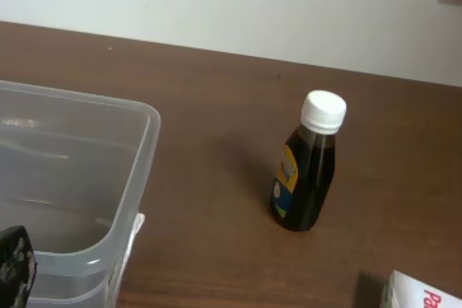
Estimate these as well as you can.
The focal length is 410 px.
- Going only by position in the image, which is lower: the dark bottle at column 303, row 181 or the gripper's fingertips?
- In the image, the gripper's fingertips appear lower than the dark bottle at column 303, row 181.
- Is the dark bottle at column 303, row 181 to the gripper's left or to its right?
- The dark bottle at column 303, row 181? right.
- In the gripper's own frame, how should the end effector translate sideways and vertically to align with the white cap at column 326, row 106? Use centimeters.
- In gripper coordinates, pointing the fingers straight at the white cap at column 326, row 106 calls for a shift of 7 cm to the right and 6 cm down.
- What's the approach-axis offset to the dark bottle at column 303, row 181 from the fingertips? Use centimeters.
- I'd say 19 cm.
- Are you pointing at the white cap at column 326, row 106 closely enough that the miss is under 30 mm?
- no
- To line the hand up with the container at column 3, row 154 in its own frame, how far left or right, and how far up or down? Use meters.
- To line the gripper up with the container at column 3, row 154 in its own frame, it should move 0.17 m to the left and 0.09 m down.
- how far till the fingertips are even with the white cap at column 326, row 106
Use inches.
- Approximately 8 in.
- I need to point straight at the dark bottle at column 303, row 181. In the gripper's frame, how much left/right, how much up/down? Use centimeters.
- In the end effector's frame, pointing the fingers straight at the dark bottle at column 303, row 181 calls for a shift of 5 cm to the right and 12 cm down.
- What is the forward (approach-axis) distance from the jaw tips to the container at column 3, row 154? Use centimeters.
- Around 18 cm forward.
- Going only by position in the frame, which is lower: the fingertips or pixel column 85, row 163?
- The fingertips are lower in the frame.
